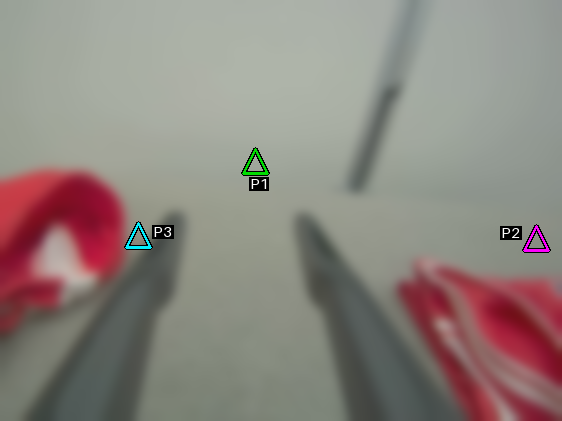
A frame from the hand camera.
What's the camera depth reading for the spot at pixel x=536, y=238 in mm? Around 412 mm.
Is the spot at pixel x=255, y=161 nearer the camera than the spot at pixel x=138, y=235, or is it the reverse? The spot at pixel x=138, y=235.
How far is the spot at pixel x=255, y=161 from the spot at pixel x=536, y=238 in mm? Around 538 mm.
